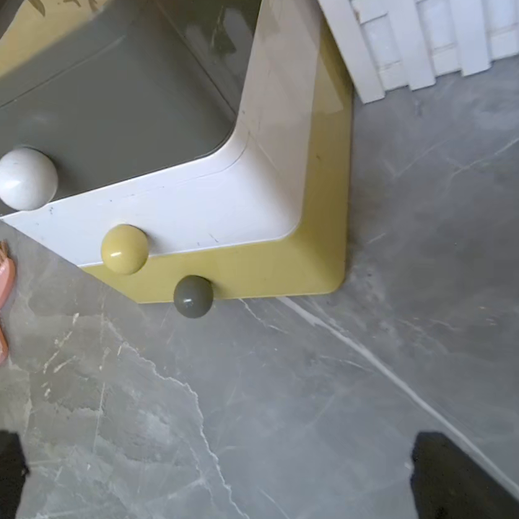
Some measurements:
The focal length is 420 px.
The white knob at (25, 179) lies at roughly 0.198 meters from the camera.
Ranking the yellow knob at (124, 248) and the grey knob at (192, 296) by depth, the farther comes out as the grey knob.
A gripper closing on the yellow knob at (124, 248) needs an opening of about 0.028 meters.
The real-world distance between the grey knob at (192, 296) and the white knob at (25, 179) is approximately 0.138 meters.
